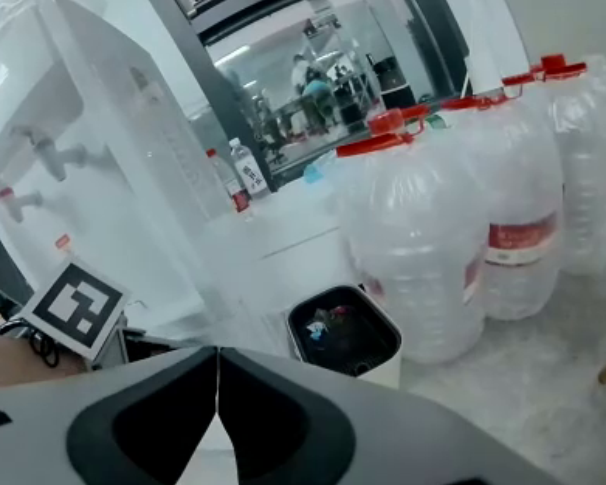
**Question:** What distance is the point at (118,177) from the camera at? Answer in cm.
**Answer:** Depth: 19.5 centimetres.

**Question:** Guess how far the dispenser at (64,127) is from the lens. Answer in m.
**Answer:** It's about 0.158 metres away.

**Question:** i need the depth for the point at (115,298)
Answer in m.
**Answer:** 0.135 metres, roughly.

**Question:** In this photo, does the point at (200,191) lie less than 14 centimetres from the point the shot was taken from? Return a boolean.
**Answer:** false

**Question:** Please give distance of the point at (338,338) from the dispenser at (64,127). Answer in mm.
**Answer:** I get 599 millimetres.

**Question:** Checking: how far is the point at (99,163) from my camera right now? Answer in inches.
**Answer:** Maybe 7.3 inches.

